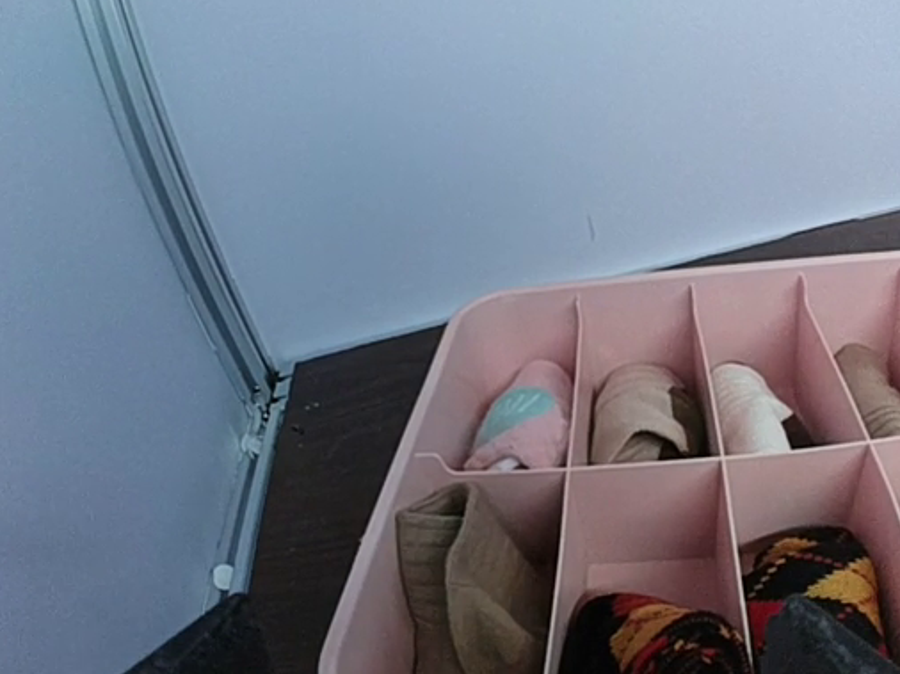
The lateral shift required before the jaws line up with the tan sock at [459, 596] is 1.7cm left.
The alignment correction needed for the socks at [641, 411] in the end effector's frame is 5.6cm right and 5.6cm down.
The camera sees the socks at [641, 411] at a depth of 26.4cm.
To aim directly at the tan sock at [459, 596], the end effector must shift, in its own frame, down.
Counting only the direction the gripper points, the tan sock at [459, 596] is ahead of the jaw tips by 5.8cm.
